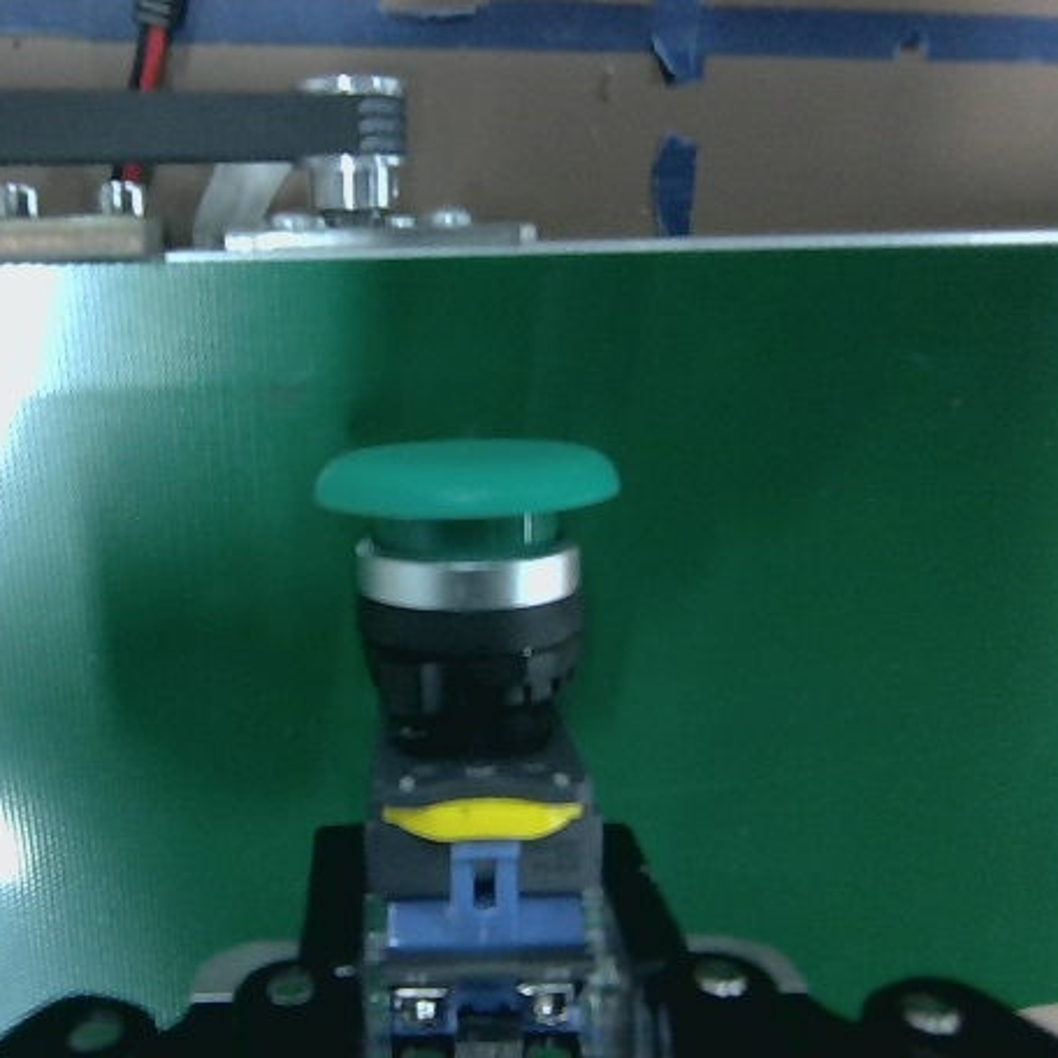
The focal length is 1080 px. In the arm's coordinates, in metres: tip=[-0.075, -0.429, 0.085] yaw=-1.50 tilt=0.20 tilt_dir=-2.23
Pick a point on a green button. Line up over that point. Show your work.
Green button: at (451, 479)
Spot straight below the gripper: (470, 891)
Offset right in the image ~ -0.004 m
Offset up in the image ~ 0.064 m
Image right, in the arm's axes = (cos(yaw), sin(yaw)) = (cos(-1.50), sin(-1.50)) = (0.071, -0.997)
Image up, in the arm's axes = (-sin(yaw), cos(yaw)) = (0.997, 0.071)
Move = offset right * image right + offset up * image up = -0.004 * (0.071, -0.997) + 0.064 * (0.997, 0.071) = (0.064, 0.009) m
New position = tip + move = (-0.075, -0.429) + (0.064, 0.009) = (-0.011, -0.420) m
Distance to move = sqrt(0.064**2 + 0.009**2) = 0.065 m
Already lined up (within 0.02 m)? 0.065 >= 0.02, so no
